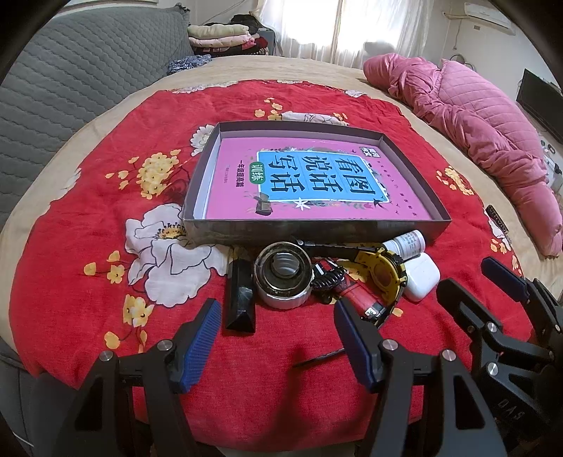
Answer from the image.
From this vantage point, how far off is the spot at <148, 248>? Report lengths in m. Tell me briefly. The range from the camera to the spot at <148, 248> is 0.175 metres.
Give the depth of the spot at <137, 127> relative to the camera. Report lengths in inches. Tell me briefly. The camera sees the spot at <137, 127> at a depth of 13.9 inches.
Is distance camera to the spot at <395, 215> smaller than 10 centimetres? No.
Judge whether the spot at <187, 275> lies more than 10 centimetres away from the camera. Yes.
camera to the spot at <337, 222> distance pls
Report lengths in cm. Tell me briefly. The estimated depth of the spot at <337, 222> from the camera is 18.9 centimetres.
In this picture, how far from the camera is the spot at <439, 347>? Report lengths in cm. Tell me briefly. The range from the camera to the spot at <439, 347> is 14.7 centimetres.
